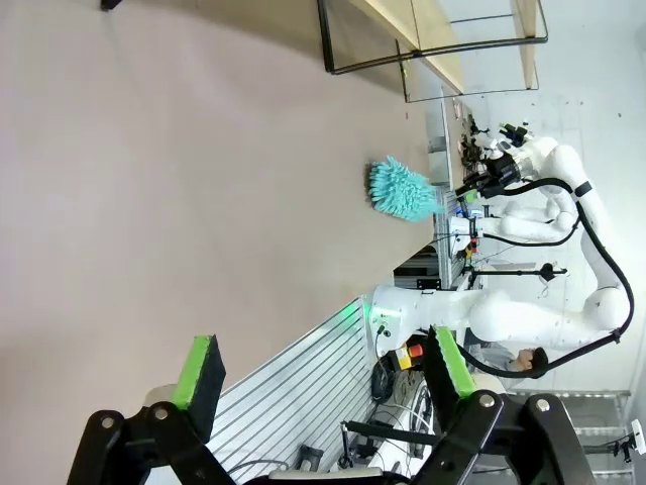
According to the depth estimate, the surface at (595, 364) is 2.75 m from the camera.
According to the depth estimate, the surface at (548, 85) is 2.61 m from the camera.
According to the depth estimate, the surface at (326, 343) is 0.84 m from the camera.
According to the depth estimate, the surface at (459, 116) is 2.11 m from the camera.
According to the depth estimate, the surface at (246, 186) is 0.42 m from the camera.
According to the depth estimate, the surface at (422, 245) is 1.01 m from the camera.
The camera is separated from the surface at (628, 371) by 2.56 m.
